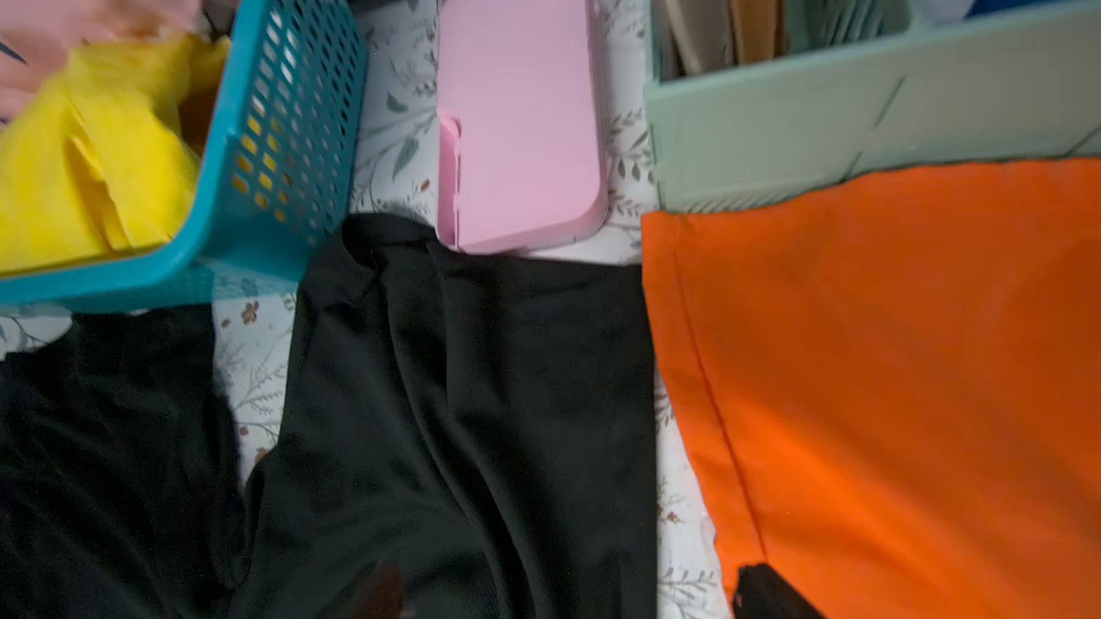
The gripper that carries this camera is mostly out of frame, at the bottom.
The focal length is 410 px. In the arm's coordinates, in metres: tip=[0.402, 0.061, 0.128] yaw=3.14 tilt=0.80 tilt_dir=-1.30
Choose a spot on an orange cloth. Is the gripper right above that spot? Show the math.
Orange cloth: at (923, 402)
Spot straight below the gripper: (637, 534)
Offset right in the image ≈ 0.123 m
Offset up in the image ≈ 0.053 m
Image right, in the arm's axes = (cos(yaw), sin(yaw)) = (cos(3.14), sin(3.14)) = (-1.000, 0.002)
Image up, in the arm's axes = (-sin(yaw), cos(yaw)) = (-0.002, -1.000)
Move = offset right × image right + offset up × image up = 0.123 × (-1.000, 0.002) + 0.053 × (-0.002, -1.000) = (-0.123, -0.053) m
Goal = tip + move = (0.402, 0.061) + (-0.123, -0.053) = (0.279, 0.008) m
Length of the move = √((-0.123)² + (-0.053)²) = 0.134 m
Lined up (within 0.02 m)? 0.134 ≥ 0.02, so no
